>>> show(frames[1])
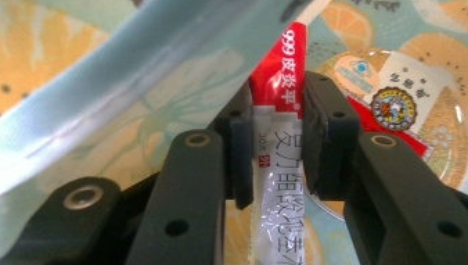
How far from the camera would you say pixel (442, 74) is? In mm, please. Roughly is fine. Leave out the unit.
139
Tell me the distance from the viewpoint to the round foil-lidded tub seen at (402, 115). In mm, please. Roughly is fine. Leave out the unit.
113
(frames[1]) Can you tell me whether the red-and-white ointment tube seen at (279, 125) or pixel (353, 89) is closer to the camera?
red-and-white ointment tube seen at (279, 125)
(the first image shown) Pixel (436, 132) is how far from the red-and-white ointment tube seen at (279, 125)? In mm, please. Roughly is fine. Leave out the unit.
66
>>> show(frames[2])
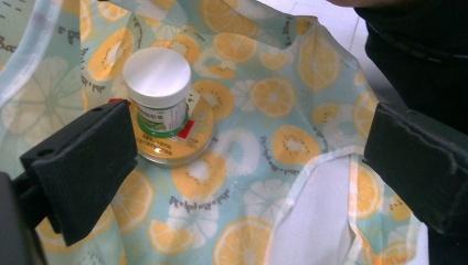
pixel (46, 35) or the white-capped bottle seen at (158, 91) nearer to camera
pixel (46, 35)
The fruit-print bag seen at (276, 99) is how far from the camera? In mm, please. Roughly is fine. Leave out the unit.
250
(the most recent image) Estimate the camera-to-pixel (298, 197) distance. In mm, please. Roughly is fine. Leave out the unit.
205
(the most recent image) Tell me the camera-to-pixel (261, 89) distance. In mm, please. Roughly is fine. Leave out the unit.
254
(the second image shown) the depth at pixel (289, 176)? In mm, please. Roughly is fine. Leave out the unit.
204
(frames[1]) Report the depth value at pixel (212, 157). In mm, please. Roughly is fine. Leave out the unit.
73
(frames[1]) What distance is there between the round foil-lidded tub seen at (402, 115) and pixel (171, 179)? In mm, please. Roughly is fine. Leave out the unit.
93
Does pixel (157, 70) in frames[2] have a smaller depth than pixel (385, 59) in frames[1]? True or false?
False.
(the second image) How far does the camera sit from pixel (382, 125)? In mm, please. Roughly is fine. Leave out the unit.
77
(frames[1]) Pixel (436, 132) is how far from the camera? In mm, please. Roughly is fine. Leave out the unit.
111
